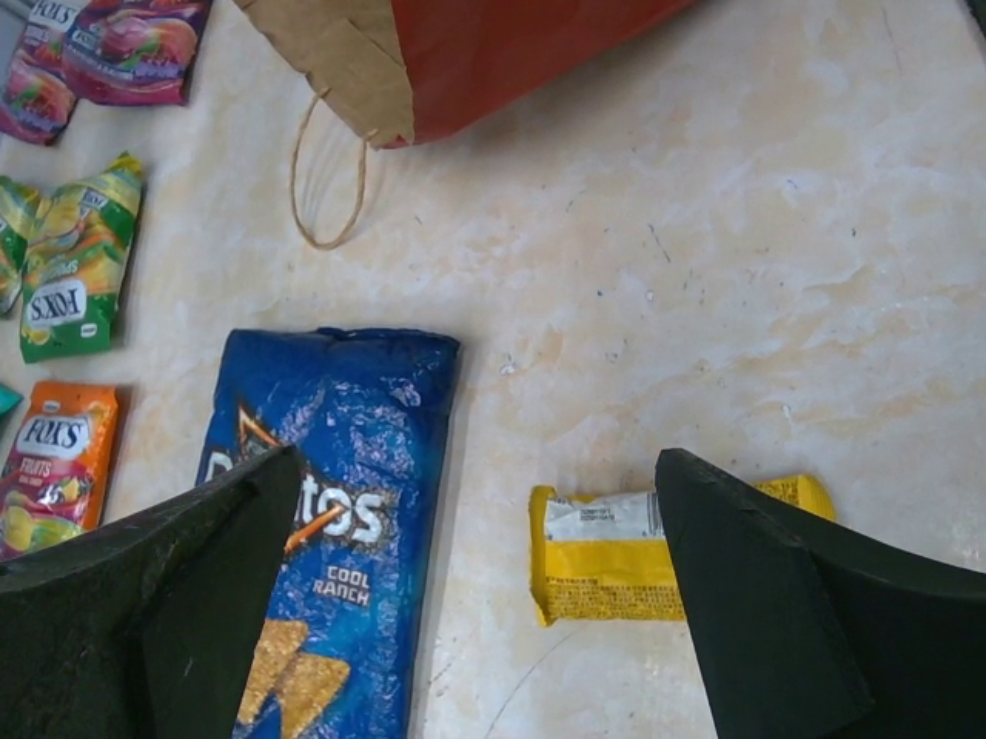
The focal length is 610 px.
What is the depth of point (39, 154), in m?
0.620
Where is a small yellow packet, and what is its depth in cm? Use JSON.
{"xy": [601, 558], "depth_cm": 26.6}
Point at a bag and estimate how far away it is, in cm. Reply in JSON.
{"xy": [481, 60], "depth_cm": 23.7}
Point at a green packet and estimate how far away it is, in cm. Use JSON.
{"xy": [87, 219], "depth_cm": 49.0}
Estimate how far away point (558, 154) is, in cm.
34.3
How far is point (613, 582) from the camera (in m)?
0.262
